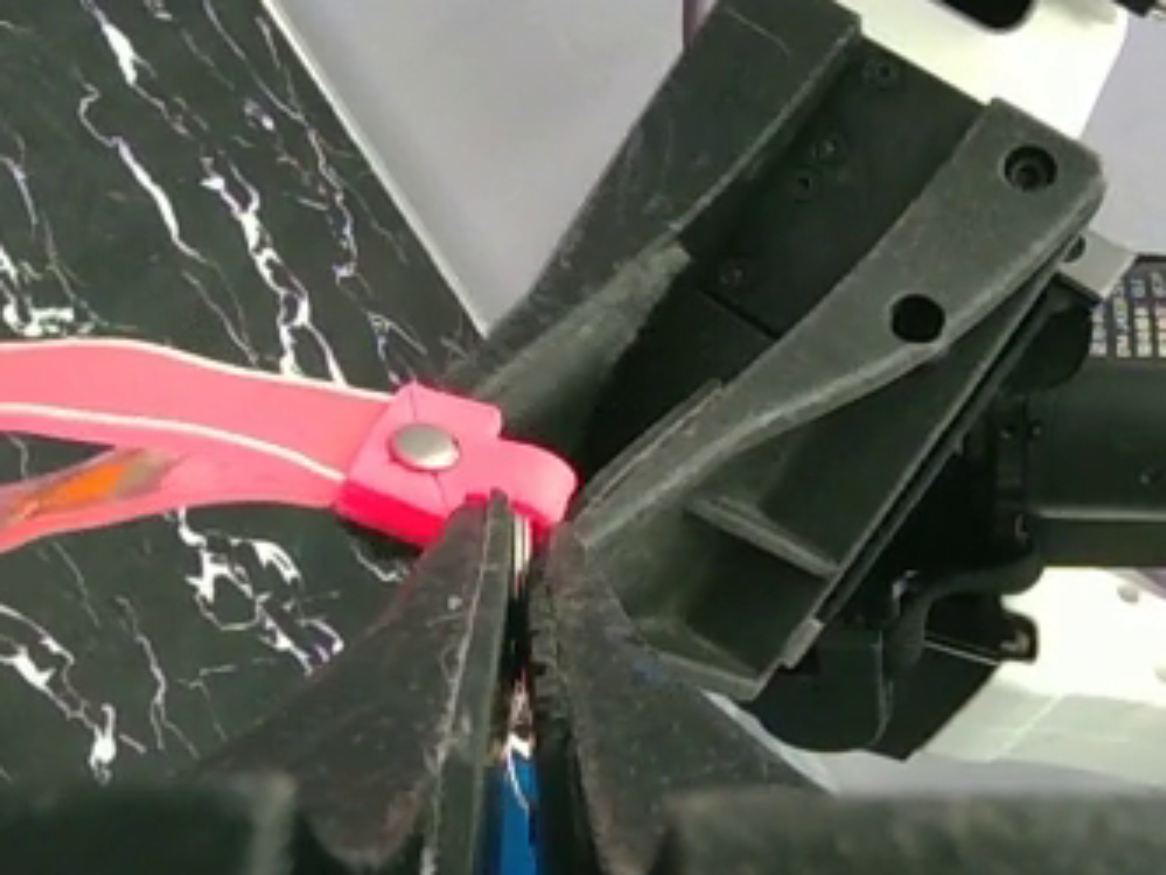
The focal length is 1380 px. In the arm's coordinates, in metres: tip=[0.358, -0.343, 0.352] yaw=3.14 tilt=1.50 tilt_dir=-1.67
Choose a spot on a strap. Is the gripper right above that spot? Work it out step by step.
Strap: at (187, 432)
Going straight down, the gripper lands: left of the picture
Offset right in the picture ≈ -0.024 m, after correcting for the viewing angle (in raw pixels, the point is right of the landing spot)
Offset up in the picture ≈ 0.012 m
Picture right, in the arm's axes = (cos(yaw), sin(yaw)) = (cos(3.14), sin(3.14)) = (-1.000, 0.002)
Picture up, in the arm's axes = (-sin(yaw), cos(yaw)) = (-0.002, -1.000)
Move = offset right · picture right + offset up · picture up = -0.024 · (-1.000, 0.002) + 0.012 · (-0.002, -1.000) = (0.024, -0.012) m
Goal = tip + move = (0.358, -0.343) + (0.024, -0.012) = (0.382, -0.355) m
Length of the move = √(0.024² + (-0.012)²) = 0.027 m
Lined up (within 0.02 m)? 0.027 ≥ 0.02, so no
